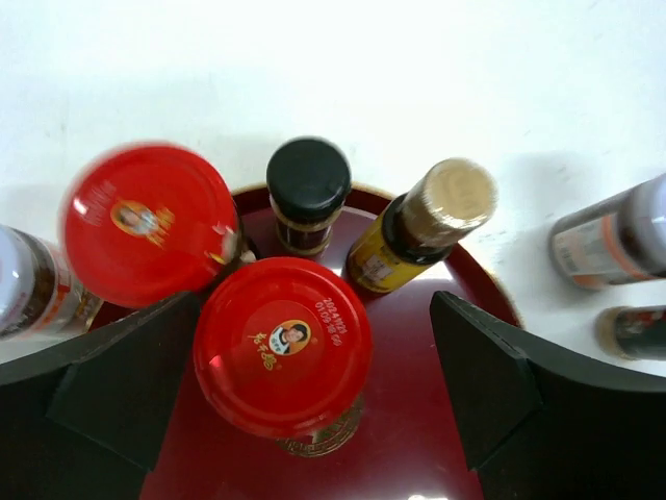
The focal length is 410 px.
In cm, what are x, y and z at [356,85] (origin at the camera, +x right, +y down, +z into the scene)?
(2.5, -13.7, 32.7)

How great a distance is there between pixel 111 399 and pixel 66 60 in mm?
325

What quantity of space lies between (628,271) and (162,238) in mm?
271

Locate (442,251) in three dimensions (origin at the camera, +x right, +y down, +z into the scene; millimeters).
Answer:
(52, -2, 180)

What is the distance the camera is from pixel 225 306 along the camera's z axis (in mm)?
151

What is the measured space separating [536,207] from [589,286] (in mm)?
71

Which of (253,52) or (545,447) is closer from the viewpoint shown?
(545,447)

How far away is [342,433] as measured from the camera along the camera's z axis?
10.76 inches

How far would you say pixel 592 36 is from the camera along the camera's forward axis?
0.355 metres

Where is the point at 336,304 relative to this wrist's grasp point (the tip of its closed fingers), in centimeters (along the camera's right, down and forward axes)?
(0.9, 0.2, 0.5)

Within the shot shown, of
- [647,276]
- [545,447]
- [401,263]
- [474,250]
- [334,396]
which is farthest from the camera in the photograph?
[474,250]

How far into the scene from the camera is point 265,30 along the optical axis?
1.085 ft

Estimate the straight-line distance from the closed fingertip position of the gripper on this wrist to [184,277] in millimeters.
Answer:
49

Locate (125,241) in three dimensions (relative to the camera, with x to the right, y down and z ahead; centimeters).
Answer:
(-7.6, -0.6, 15.2)

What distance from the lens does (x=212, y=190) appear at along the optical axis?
159 mm

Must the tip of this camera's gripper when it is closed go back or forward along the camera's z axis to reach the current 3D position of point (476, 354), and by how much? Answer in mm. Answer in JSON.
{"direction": "back", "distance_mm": 43}

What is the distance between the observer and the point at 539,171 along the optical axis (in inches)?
12.82

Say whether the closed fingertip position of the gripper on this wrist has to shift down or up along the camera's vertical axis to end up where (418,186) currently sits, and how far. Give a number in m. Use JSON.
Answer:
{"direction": "up", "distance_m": 0.043}

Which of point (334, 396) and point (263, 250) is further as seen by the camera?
point (263, 250)

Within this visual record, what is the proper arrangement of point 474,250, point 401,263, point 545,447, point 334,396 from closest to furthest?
point 545,447 → point 334,396 → point 401,263 → point 474,250

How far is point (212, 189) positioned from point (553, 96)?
1.042 ft

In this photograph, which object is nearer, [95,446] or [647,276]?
[95,446]

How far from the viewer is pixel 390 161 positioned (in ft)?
1.039

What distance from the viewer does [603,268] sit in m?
0.267

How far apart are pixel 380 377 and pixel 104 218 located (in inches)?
8.01

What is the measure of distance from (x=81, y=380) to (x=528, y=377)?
90 mm

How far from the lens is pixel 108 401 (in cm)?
9.2
